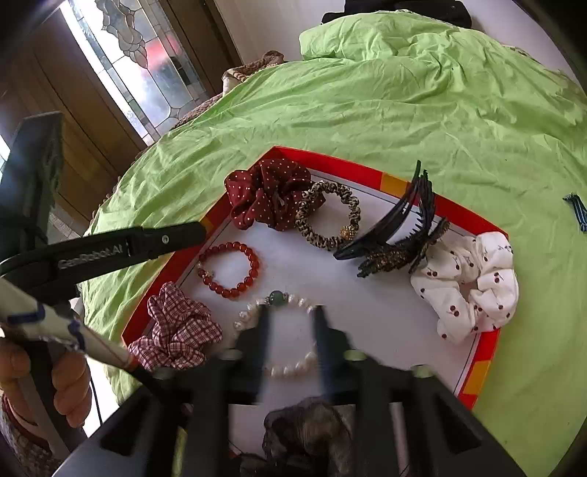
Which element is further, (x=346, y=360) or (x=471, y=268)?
(x=471, y=268)

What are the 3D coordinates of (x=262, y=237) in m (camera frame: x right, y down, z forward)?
(-0.025, -0.014, 0.206)

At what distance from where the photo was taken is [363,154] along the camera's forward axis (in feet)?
0.78

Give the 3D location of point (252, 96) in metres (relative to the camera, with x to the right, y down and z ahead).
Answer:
(-0.078, -0.331, 0.387)

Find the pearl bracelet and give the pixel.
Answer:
[279,330]

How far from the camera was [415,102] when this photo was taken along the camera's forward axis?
0.28 m

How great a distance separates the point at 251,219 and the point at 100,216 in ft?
1.32

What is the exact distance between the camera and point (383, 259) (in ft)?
0.48

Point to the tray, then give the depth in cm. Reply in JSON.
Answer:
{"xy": [367, 172], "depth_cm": 19.4}

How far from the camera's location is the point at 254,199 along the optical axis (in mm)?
180

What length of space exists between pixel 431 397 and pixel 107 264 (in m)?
0.13

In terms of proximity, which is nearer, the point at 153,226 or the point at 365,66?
the point at 153,226

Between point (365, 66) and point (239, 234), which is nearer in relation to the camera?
point (239, 234)

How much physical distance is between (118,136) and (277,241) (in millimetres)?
857

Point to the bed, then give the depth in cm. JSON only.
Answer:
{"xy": [403, 91], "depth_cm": 28.2}

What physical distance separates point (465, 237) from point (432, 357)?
100 millimetres

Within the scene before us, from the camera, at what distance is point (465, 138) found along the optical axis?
219 mm

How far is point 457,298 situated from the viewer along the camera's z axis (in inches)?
4.46

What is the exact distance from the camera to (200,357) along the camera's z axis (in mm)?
143

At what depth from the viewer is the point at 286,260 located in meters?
0.19
